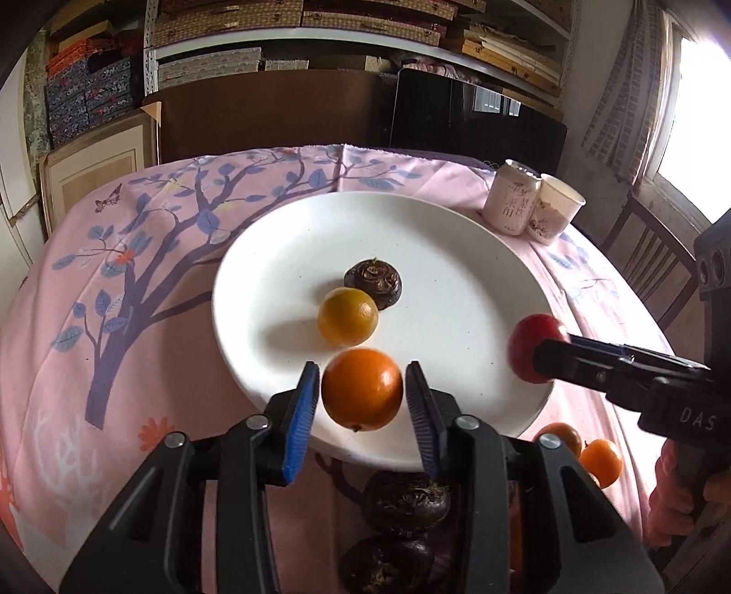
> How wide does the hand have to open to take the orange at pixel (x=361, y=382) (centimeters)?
The estimated width of the orange at pixel (x=361, y=382) is 3.1 centimeters.
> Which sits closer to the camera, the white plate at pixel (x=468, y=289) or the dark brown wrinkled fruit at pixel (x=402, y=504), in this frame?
When the white plate at pixel (x=468, y=289) and the dark brown wrinkled fruit at pixel (x=402, y=504) are compared by distance to the camera, the closer is the dark brown wrinkled fruit.
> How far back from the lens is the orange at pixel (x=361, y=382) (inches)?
The depth of the orange at pixel (x=361, y=382) is 3.9 inches.
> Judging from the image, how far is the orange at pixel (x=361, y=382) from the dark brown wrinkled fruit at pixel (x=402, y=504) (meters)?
The actual distance between the orange at pixel (x=361, y=382) and the dark brown wrinkled fruit at pixel (x=402, y=504) is close to 0.063 meters.
